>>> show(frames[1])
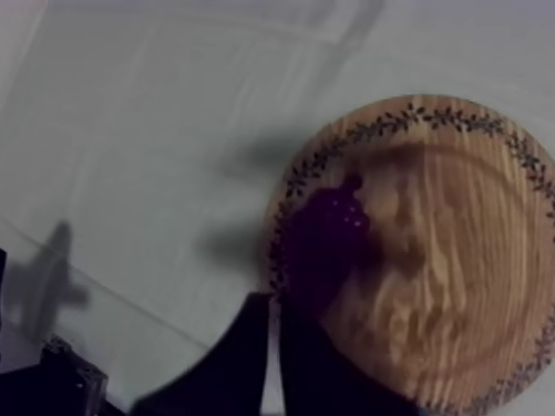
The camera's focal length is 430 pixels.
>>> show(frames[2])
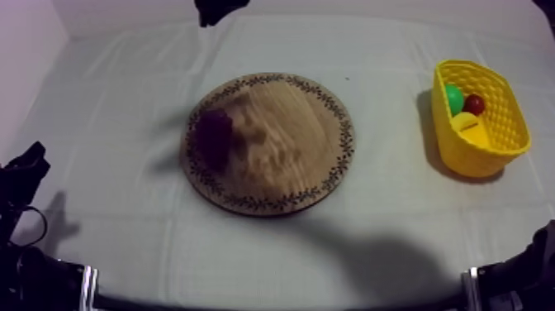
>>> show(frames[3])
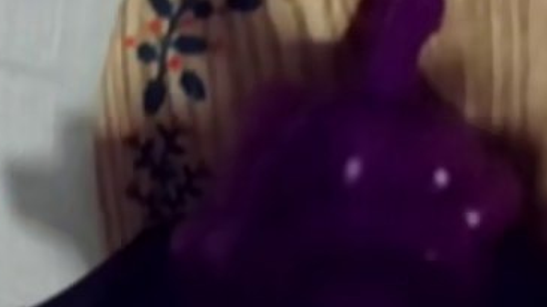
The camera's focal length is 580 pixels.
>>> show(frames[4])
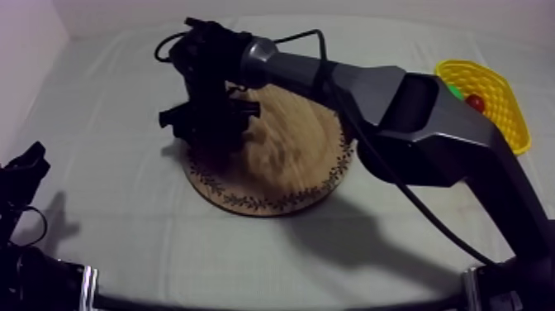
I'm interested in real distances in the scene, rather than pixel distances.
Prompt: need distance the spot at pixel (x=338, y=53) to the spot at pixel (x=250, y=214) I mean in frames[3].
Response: 1.9 inches

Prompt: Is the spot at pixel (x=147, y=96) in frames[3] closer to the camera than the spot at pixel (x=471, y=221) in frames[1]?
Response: yes

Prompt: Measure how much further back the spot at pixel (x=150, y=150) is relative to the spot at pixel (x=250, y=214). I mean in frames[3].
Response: 1.7 inches

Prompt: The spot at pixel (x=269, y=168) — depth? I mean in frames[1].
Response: 16.7 inches

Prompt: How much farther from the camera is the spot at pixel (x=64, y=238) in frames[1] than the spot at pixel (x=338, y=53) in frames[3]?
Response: 14.3 inches

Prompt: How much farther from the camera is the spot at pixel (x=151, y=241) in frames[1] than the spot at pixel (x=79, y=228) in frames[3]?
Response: 11.6 inches

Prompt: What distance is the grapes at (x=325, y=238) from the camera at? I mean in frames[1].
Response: 14.2 inches

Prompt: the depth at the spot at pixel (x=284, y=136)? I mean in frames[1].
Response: 16.7 inches

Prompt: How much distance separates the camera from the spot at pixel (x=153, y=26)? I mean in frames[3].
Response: 5.2 inches

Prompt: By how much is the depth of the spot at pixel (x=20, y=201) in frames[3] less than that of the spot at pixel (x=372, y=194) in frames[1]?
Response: 9.1 inches

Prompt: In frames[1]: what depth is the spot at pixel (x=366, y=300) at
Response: 15.2 inches

